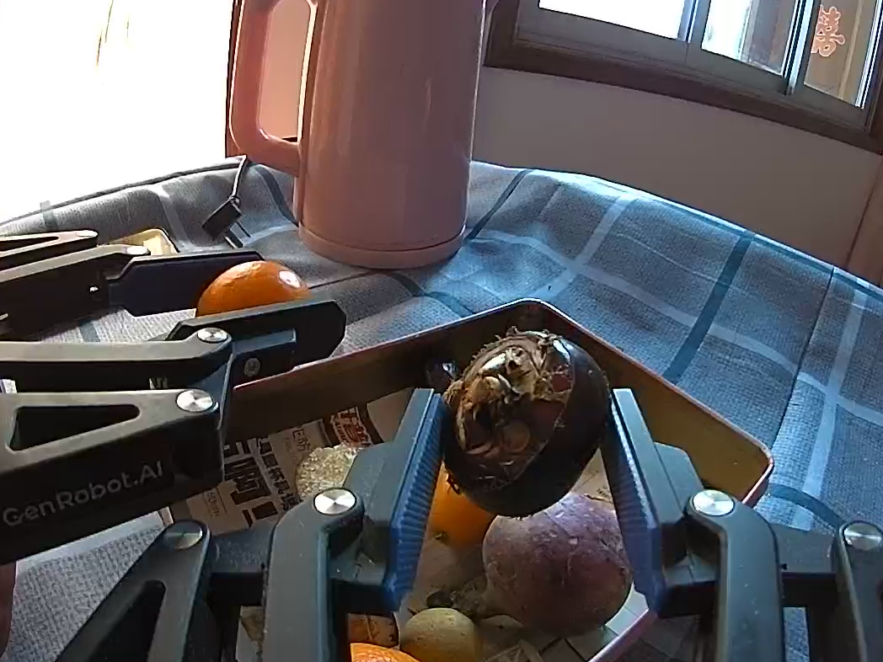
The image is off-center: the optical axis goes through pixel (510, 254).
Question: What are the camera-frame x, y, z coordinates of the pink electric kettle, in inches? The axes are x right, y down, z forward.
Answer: (-3.8, -3.0, 13.7)

